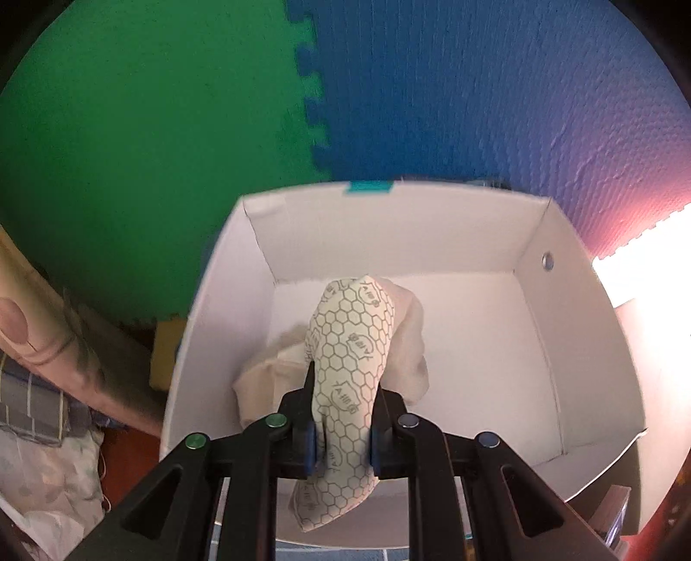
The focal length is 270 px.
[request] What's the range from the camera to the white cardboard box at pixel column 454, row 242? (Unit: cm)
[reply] around 22.9 cm
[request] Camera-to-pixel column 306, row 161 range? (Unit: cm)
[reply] around 33.9 cm
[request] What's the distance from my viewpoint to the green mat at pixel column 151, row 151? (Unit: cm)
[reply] around 26.4 cm
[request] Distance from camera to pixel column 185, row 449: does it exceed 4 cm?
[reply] yes
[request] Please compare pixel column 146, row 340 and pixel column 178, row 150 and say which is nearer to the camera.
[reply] pixel column 178, row 150
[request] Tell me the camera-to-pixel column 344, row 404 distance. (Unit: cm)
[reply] around 8.4 cm
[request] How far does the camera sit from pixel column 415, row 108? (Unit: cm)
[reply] around 26.0 cm
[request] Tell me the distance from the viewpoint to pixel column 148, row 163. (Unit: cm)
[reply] around 27.7 cm
